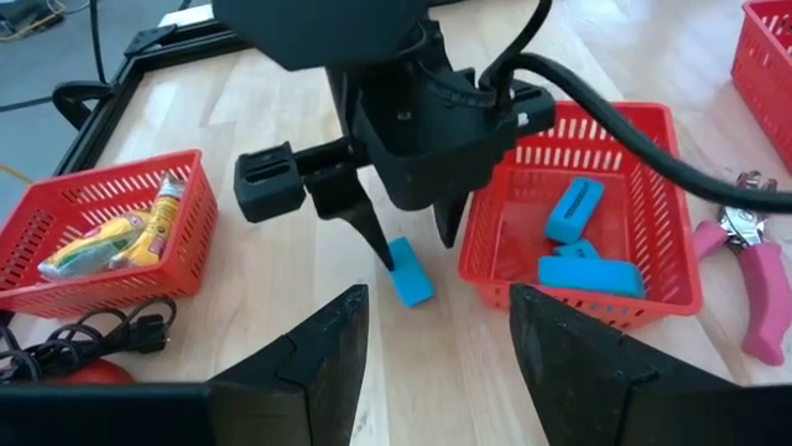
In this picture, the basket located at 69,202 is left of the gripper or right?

left

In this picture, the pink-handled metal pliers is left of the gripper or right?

right

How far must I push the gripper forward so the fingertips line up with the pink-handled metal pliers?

approximately 13.5 cm

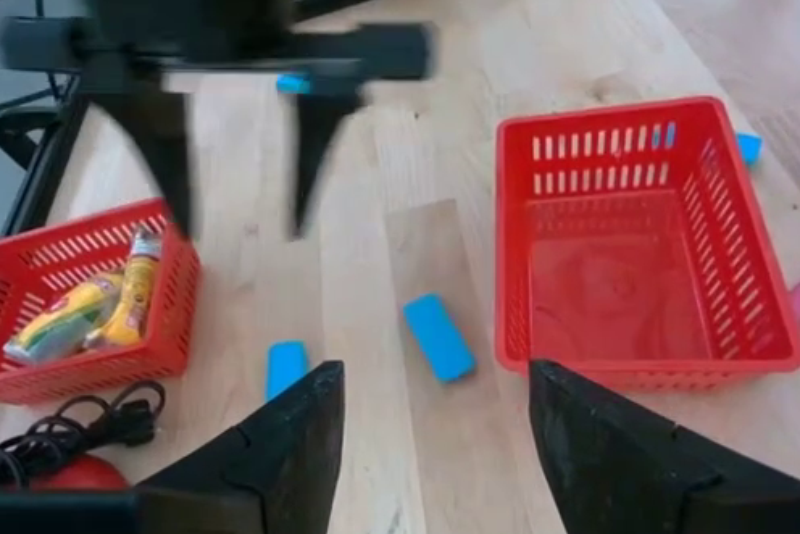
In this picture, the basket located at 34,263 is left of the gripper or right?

left

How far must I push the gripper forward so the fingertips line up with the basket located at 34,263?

approximately 25.8 cm

